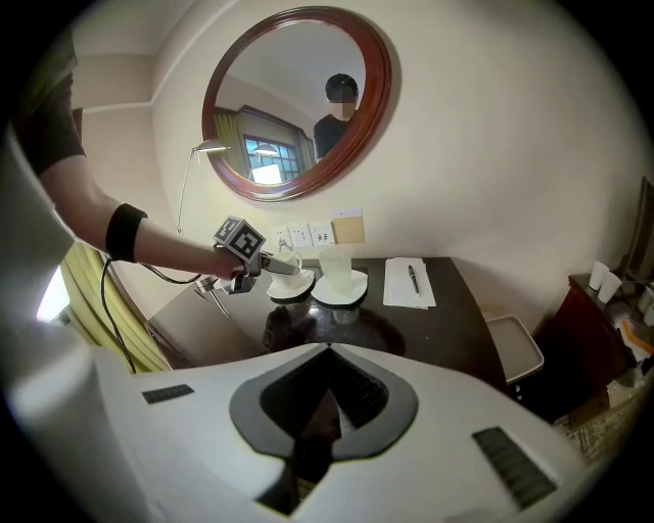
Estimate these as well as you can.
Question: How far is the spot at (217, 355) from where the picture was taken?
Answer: 0.274 metres from the camera.

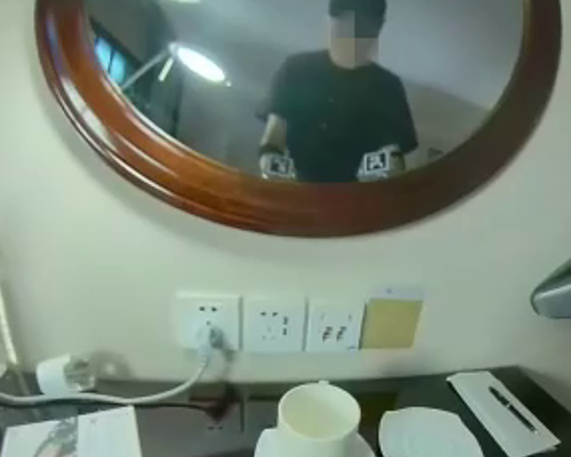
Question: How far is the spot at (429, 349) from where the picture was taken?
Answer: 0.477 metres from the camera.

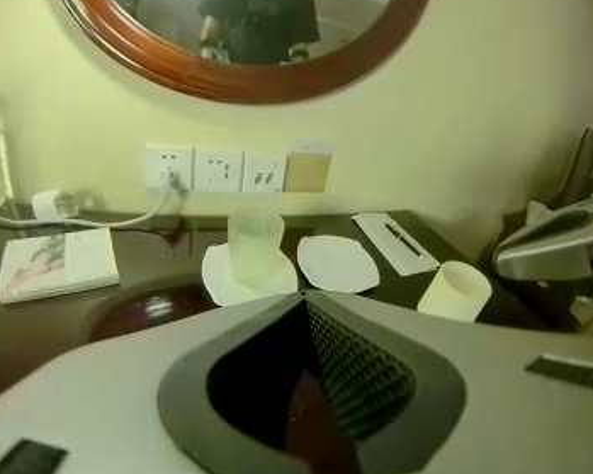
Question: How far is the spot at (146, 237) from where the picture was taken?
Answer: 0.437 metres from the camera.

